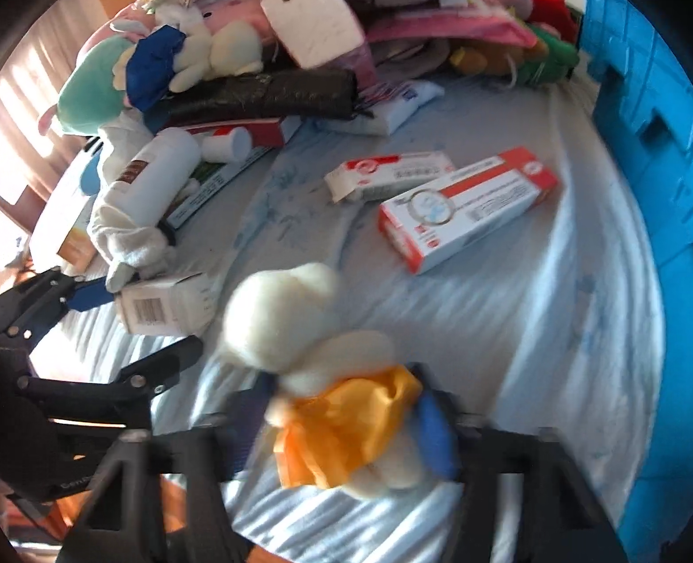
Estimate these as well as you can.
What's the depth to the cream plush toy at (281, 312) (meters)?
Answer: roughly 0.100 meters
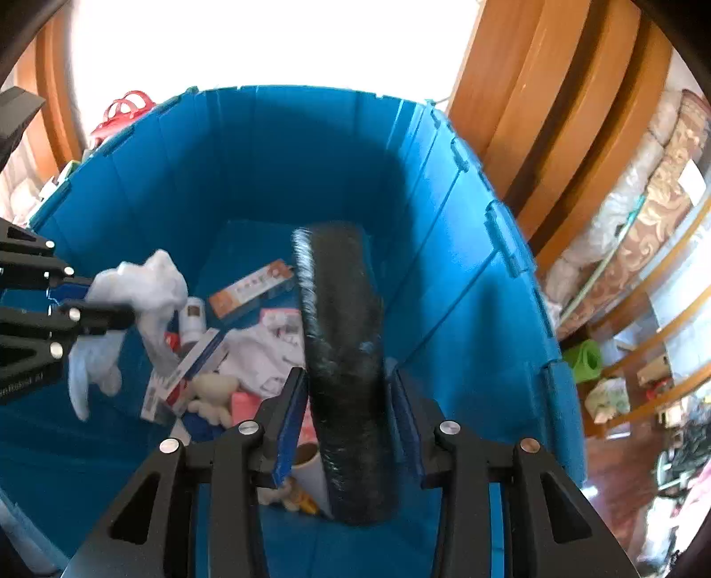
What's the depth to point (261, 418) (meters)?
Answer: roughly 0.081 meters
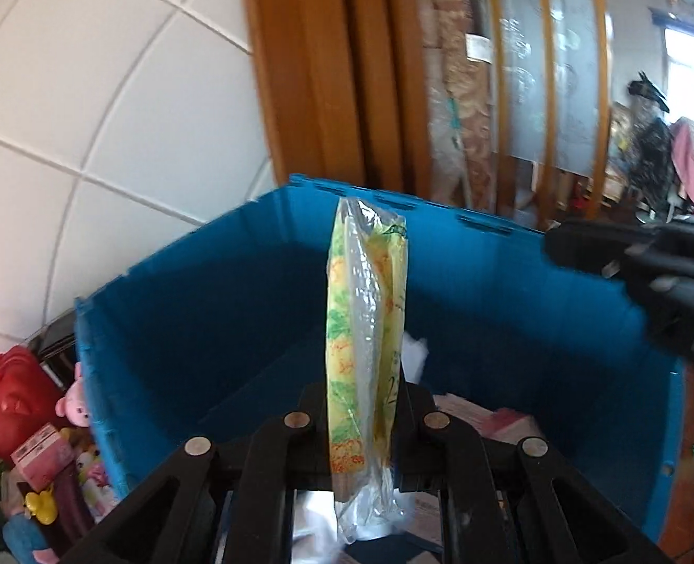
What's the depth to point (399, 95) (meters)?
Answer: roughly 0.609 meters
